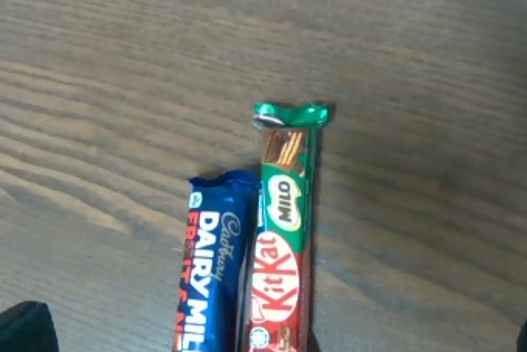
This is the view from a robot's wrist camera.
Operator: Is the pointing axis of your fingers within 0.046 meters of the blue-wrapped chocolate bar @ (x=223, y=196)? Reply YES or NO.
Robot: NO
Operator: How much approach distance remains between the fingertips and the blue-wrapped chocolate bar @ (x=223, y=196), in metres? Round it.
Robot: 0.14 meters
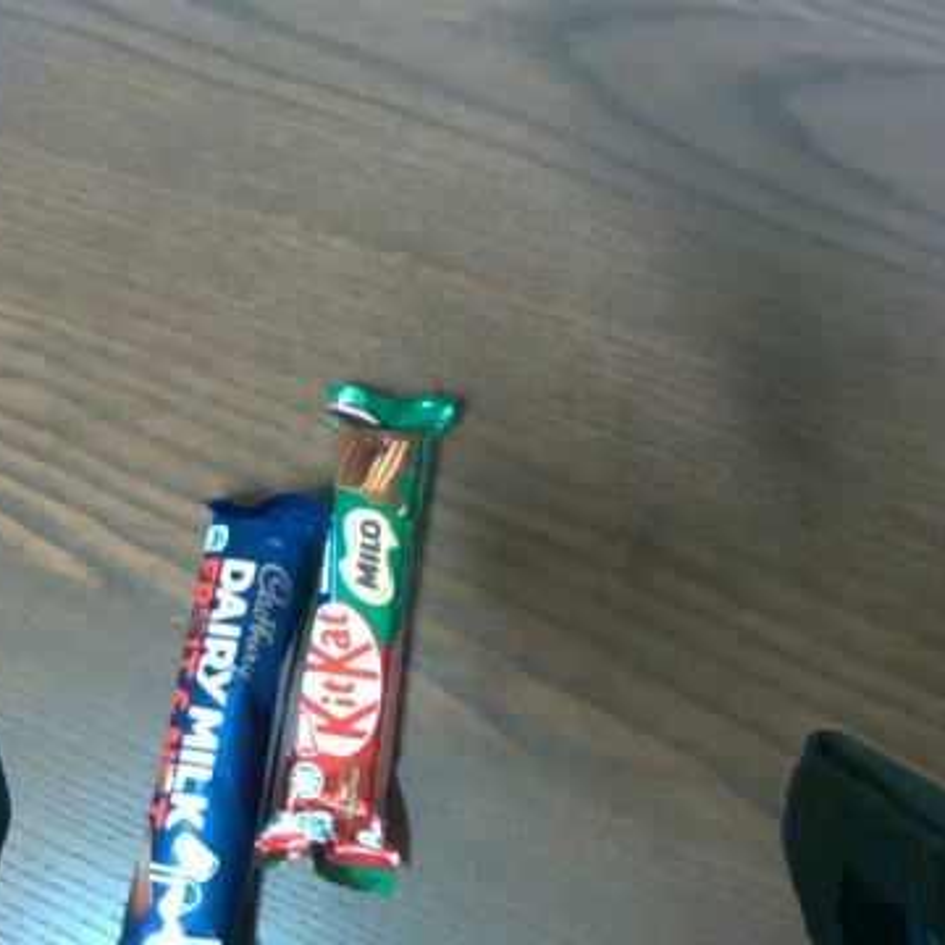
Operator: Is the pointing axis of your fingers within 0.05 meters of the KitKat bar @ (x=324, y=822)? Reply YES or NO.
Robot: NO
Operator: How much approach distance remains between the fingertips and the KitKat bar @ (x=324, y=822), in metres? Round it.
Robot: 0.09 meters
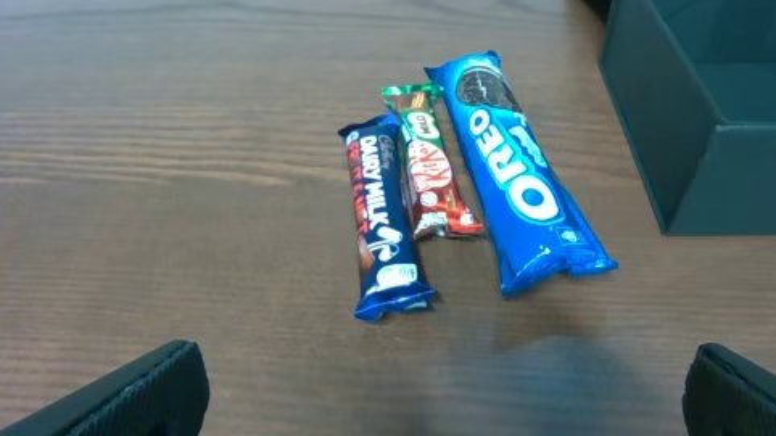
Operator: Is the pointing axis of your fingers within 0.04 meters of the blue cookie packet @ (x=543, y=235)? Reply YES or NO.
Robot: NO
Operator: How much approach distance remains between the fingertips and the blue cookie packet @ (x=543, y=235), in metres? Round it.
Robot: 0.15 meters
